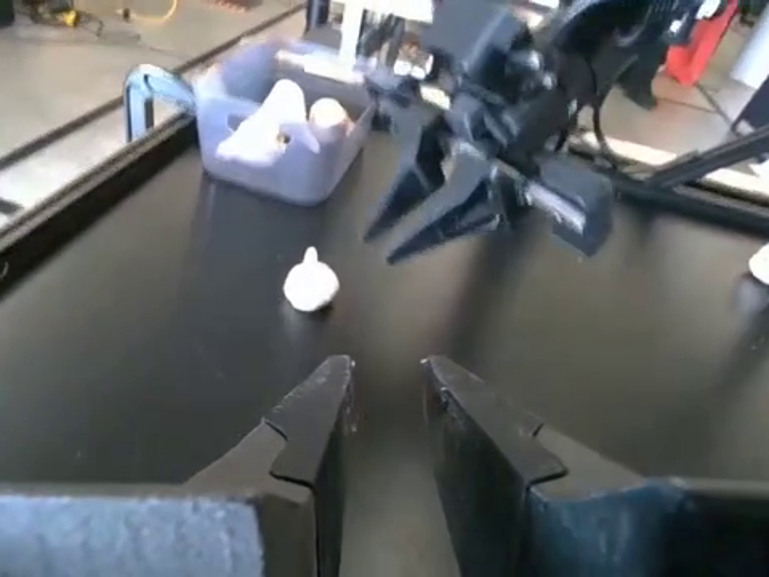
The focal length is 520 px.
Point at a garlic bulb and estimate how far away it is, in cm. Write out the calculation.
Location: (308, 284)
Edge pixels: (287, 301), (329, 268)
Span in pixels = sqrt((329 - 287)**2 + (301 - 268)**2) = 53 px
Physical span ~ 3.7 cm
Depth = focal length * physical span / span in pixels = 520 * 3.7 / 53 = 36.3 cm
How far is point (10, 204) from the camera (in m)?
1.767
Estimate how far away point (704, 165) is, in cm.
56.5
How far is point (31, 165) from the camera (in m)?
1.970
